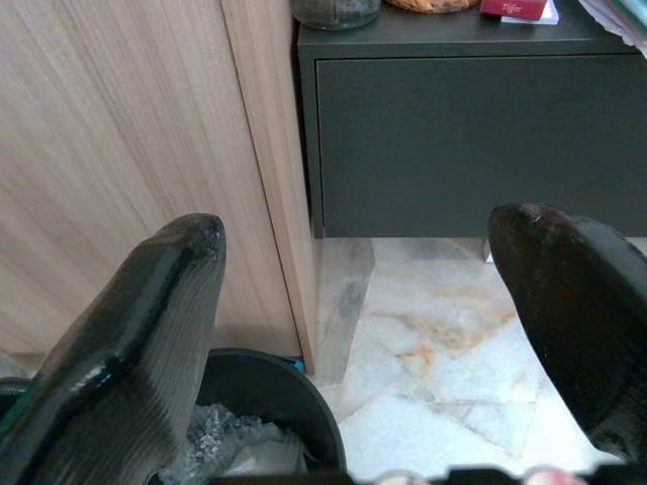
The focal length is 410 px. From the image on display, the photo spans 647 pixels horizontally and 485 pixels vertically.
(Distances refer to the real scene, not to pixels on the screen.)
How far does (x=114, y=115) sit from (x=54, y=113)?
4.5 centimetres

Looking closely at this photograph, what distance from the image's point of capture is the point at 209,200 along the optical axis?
1.271ft

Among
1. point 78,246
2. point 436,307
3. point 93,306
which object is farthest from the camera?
point 436,307

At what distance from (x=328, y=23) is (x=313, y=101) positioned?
8.6 centimetres

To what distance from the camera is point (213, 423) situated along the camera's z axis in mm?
620

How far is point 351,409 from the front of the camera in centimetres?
74.2

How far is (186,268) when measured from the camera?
2.80 inches

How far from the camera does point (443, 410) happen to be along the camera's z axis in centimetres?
73.2

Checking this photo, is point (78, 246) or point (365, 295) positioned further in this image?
point (365, 295)

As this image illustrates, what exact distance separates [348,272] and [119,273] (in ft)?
2.802

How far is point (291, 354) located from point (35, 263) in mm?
420

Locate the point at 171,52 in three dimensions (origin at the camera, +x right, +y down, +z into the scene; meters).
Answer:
(-0.096, -0.122, 0.264)

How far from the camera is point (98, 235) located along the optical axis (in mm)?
446

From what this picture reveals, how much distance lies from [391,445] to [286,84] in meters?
0.610

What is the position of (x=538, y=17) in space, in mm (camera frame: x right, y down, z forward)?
(249, -252, 458)

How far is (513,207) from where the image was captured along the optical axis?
94mm

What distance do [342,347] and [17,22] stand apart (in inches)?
27.59

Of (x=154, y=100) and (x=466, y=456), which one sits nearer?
(x=154, y=100)

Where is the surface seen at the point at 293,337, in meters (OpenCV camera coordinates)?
(-0.042, 0.163, 0.672)

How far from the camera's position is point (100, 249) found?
0.467m

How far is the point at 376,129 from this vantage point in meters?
0.524

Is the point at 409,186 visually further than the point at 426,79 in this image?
Yes

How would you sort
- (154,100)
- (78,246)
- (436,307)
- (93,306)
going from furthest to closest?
(436,307)
(78,246)
(154,100)
(93,306)
